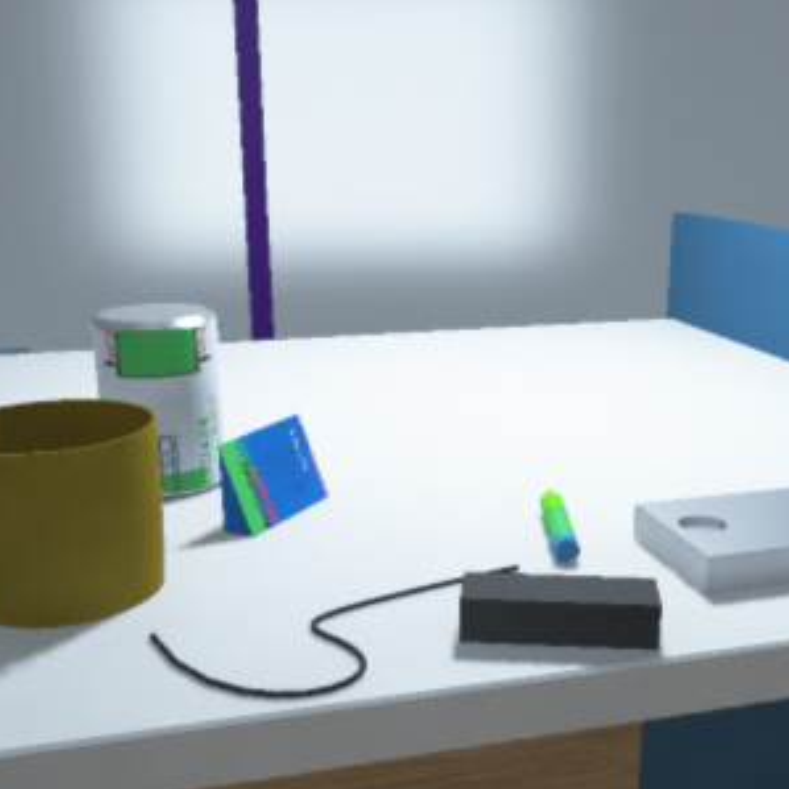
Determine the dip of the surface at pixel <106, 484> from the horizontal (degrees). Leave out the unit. 90
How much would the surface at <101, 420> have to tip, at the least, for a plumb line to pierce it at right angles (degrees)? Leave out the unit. 90
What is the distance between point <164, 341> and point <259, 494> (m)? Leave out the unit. 0.108
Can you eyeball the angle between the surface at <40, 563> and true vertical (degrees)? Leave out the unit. 2
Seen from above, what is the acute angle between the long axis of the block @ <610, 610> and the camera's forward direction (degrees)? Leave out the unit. 82
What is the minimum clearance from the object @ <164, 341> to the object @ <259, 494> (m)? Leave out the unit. 0.049
